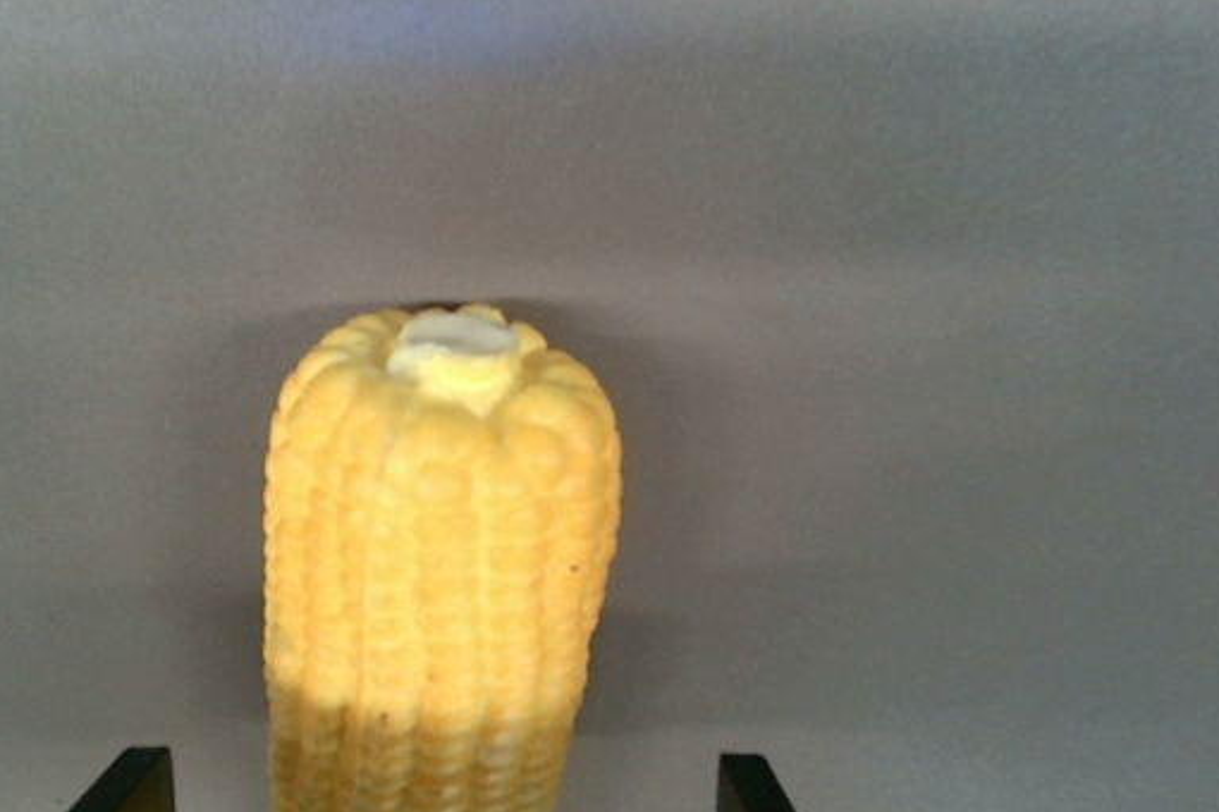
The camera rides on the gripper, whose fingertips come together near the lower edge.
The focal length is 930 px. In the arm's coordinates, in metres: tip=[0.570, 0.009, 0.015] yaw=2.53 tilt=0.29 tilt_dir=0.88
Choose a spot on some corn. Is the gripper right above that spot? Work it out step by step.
Corn: pixel (443, 471)
Where the gripper would land: (454, 774)
Offset right in the image ≈ 0.003 m
Offset up in the image ≈ 0.072 m
Image right, in the arm's axes = (cos(yaw), sin(yaw)) = (cos(2.53), sin(2.53)) = (-0.819, 0.574)
Image up, in the arm's axes = (-sin(yaw), cos(yaw)) = (-0.574, -0.819)
Move = offset right × image right + offset up × image up = 0.003 × (-0.819, 0.574) + 0.072 × (-0.574, -0.819) = (-0.044, -0.057) m
Target = tip + move = (0.570, 0.009) + (-0.044, -0.057) = (0.526, -0.048) m
Length of the move = √((-0.044)² + (-0.057)²) = 0.072 m
Lined up (within 0.02 m)? 0.072 ≥ 0.02, so no
